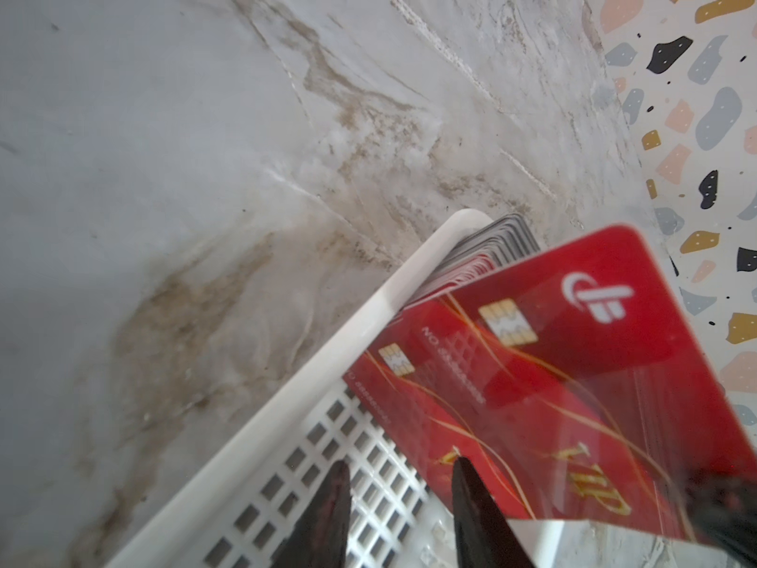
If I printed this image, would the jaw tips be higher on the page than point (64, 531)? Yes.
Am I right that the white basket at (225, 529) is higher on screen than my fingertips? No.
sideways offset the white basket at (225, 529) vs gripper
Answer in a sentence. Measured left/right from the fingertips, the white basket at (225, 529) sits 0.049 meters to the left.
